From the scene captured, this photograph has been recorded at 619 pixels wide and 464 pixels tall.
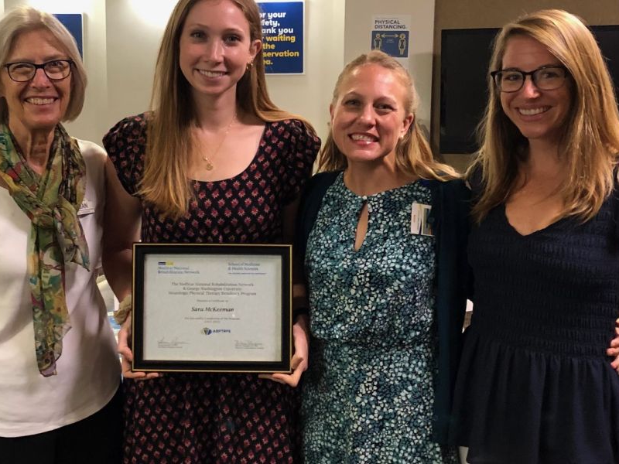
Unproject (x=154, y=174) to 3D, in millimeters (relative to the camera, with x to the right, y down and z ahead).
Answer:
(-381, -142, 1602)

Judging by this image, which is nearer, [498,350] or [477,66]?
[498,350]

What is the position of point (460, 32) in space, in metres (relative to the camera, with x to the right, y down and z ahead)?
(1.36, -1.79, 5.94)

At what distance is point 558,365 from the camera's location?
1.46 meters

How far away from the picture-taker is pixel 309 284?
1699 mm

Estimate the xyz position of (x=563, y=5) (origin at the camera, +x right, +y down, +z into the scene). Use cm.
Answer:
(230, -205, 601)

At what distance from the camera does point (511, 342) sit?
151 centimetres

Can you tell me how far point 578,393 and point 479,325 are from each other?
0.26 m

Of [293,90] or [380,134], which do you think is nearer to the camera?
[380,134]

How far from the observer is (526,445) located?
148 centimetres

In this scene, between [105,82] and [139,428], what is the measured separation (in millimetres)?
5608

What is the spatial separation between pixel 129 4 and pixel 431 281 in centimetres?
573

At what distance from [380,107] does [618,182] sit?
0.56m

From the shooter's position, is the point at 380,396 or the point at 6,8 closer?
the point at 380,396

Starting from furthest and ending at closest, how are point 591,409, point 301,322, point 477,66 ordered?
point 477,66, point 301,322, point 591,409

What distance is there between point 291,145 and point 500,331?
2.29 ft

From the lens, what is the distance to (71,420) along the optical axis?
5.00 ft

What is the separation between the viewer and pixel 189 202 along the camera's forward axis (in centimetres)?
160

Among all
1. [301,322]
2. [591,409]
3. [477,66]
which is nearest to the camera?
[591,409]

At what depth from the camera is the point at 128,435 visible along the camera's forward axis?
1.64m

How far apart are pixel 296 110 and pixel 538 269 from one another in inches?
206

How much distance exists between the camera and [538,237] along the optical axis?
4.76ft

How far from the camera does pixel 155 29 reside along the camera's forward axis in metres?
6.45
